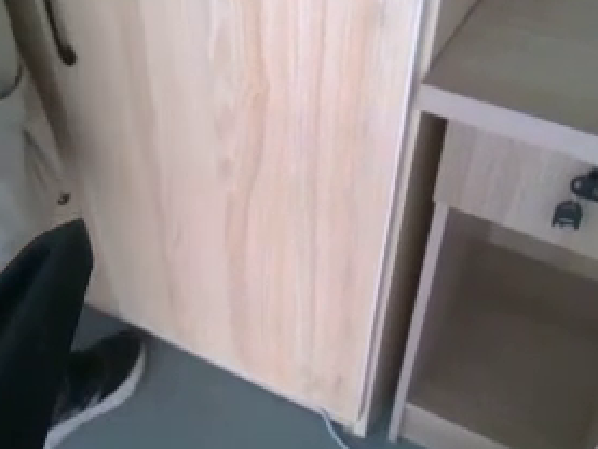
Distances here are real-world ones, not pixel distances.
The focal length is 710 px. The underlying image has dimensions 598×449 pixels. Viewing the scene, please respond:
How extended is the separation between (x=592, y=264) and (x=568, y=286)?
48 millimetres

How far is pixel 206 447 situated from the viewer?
101.6 centimetres

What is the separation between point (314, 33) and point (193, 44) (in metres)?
0.13

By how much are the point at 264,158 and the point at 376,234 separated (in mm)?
139

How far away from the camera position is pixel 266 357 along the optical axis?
3.156 ft

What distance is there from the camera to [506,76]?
62.6 centimetres

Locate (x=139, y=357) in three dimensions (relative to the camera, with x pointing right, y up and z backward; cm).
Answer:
(-25.0, -20.7, -108.9)

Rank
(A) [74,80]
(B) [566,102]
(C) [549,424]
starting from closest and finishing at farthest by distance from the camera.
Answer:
(B) [566,102] < (A) [74,80] < (C) [549,424]

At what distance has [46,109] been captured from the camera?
82.8 centimetres

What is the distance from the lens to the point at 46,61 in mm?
779

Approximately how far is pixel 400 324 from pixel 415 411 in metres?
0.16

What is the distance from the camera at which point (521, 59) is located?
64.4 cm

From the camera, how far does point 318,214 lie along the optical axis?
753 mm

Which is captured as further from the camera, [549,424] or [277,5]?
[549,424]

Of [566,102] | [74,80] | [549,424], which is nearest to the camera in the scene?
[566,102]

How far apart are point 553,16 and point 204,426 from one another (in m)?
0.72

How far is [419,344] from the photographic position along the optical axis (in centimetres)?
88.2

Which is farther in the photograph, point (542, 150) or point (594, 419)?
point (594, 419)

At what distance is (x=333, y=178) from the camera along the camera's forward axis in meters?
0.71

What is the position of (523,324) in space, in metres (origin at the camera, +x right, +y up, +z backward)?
(0.332, -0.150, -1.058)

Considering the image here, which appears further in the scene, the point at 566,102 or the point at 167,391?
the point at 167,391

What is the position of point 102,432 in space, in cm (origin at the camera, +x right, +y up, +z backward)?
(-29.3, -30.9, -103.0)

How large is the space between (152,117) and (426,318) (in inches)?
15.62
